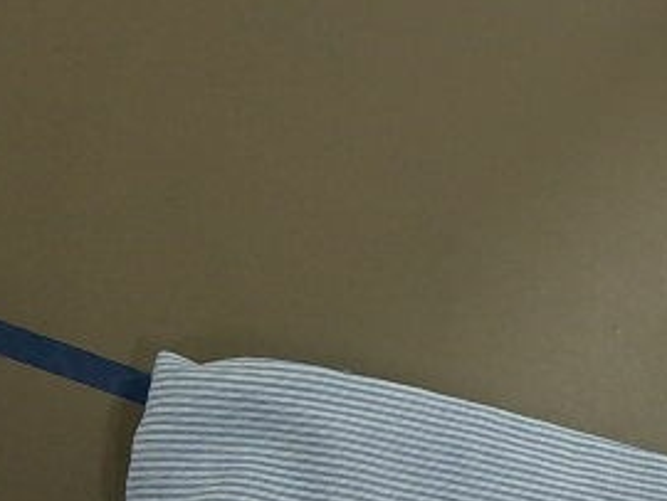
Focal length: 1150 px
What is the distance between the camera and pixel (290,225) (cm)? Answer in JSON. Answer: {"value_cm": 38.5}
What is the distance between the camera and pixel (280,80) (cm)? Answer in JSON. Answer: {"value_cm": 40.9}
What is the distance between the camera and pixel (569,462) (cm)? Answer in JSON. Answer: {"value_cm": 36.4}
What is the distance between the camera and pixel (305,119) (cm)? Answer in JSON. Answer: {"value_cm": 40.5}
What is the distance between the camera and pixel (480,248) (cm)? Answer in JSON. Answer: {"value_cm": 40.1}
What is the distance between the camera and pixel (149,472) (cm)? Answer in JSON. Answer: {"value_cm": 33.0}
